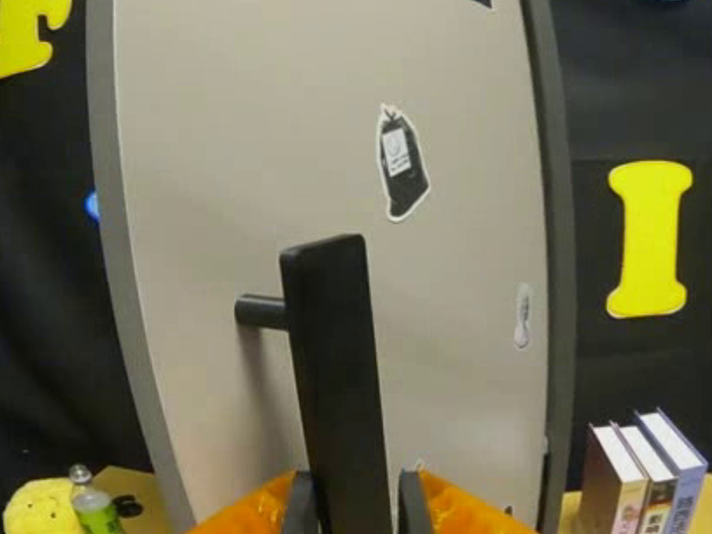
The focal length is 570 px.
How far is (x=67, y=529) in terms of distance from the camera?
1.271 ft

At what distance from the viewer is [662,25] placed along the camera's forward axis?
0.503 m

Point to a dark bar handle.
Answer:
(338, 414)

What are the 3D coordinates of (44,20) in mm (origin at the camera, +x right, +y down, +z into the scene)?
(-374, -330, 550)

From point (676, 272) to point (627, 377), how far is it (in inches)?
5.58

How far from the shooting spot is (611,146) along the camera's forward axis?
21.08 inches

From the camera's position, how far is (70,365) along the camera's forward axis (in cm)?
57.0

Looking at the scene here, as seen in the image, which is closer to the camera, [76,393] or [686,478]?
[686,478]

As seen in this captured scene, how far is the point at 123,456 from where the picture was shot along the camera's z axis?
1.905 ft

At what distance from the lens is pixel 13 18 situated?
55.3 centimetres

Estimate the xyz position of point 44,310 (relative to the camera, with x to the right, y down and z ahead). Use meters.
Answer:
(-0.342, 0.060, 0.566)

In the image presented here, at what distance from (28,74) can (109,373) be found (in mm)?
402

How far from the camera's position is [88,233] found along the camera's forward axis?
56.0cm

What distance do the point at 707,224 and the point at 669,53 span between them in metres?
0.216

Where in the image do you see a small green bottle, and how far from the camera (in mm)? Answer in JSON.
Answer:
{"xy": [100, 519], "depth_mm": 387}

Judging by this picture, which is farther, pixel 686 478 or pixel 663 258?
pixel 663 258

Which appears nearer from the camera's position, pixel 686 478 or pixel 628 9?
pixel 686 478

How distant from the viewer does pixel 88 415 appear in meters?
0.579

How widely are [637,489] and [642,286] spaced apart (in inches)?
13.35
